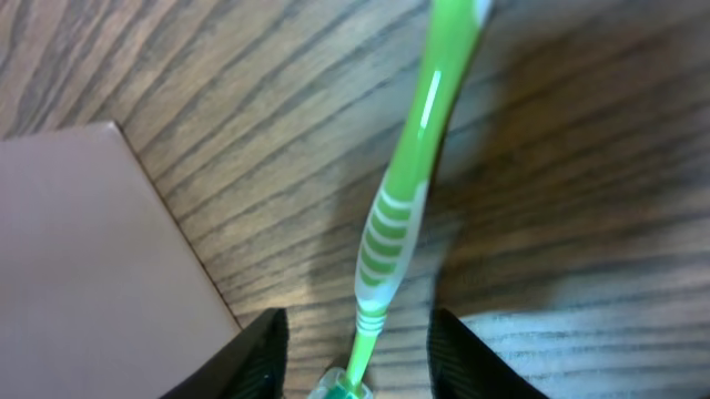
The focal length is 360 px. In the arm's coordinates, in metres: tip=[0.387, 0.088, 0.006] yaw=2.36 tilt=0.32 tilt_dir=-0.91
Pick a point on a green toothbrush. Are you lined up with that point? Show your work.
Green toothbrush: pixel (391, 233)
Spot straight below the gripper: (359, 311)
Gap right in the image ≈ 0.009 m
Gap up in the image ≈ 0.028 m
Image right, in the arm's axes = (cos(yaw), sin(yaw)) = (cos(2.36), sin(2.36)) = (-0.710, 0.704)
Image up, in the arm's axes = (-sin(yaw), cos(yaw)) = (-0.704, -0.710)
Move = gap right * image right + gap up * image up = 0.009 * (-0.710, 0.704) + 0.028 * (-0.704, -0.710) = (-0.026, -0.014) m
New position = tip + move = (0.387, 0.088) + (-0.026, -0.014) = (0.361, 0.074) m
Length of the move = sqrt((-0.026)^2 + (-0.014)^2) = 0.030 m
Lined up (within 0.02 m)? 0.030 >= 0.02, so no
